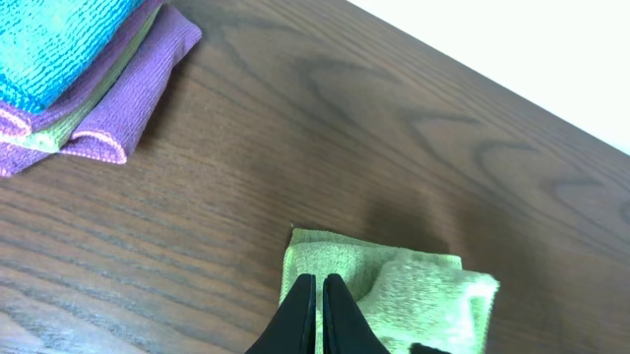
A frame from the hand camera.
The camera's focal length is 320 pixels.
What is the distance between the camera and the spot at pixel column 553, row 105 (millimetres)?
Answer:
The depth is 403 millimetres.
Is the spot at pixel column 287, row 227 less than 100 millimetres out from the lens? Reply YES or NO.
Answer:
NO
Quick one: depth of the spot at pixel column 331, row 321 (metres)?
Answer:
Its depth is about 0.066 metres.
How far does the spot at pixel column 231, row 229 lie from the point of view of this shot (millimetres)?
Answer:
Maybe 234 millimetres.
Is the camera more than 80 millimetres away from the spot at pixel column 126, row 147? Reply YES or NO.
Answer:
YES
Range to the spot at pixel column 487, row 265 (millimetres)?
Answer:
I'd say 307 millimetres.
